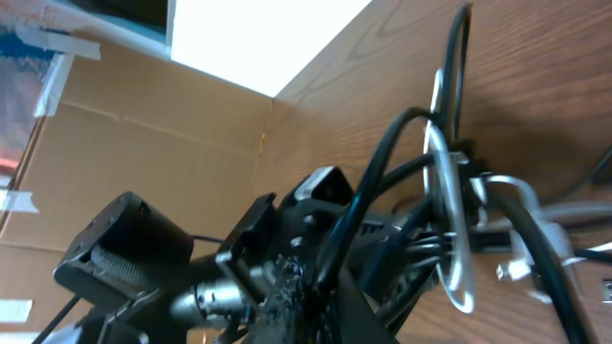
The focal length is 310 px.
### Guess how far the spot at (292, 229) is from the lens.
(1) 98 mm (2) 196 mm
2

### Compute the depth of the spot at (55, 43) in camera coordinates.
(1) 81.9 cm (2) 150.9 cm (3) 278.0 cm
1

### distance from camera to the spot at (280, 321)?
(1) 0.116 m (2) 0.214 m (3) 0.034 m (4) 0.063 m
4

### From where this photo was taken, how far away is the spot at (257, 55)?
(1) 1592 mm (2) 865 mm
2

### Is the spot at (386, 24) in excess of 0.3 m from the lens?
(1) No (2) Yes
2

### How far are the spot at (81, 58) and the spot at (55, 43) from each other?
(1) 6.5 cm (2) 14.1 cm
1

